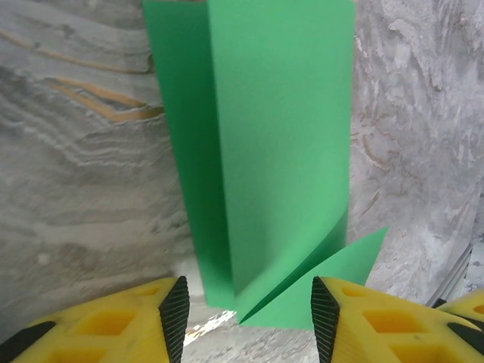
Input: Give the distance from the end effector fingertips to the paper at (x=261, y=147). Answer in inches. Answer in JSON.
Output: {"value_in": 2.0}
